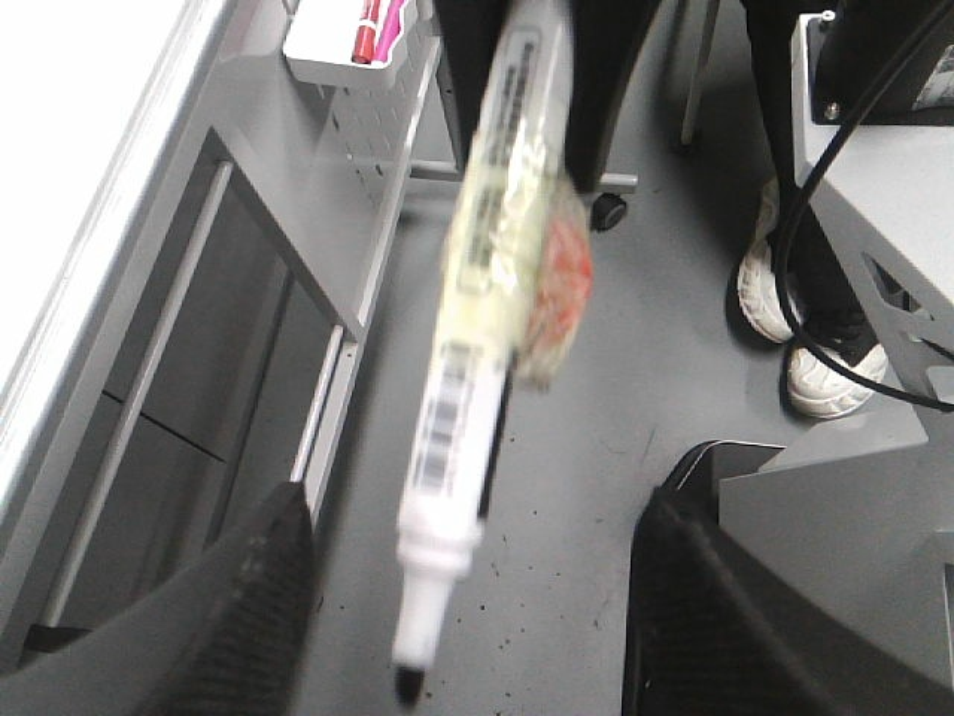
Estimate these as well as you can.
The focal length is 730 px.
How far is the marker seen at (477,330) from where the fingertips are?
33 millimeters
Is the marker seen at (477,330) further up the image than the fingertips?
yes
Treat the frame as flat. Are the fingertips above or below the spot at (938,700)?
above
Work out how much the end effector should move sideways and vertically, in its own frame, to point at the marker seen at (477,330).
right 1 millimeter, up 31 millimeters
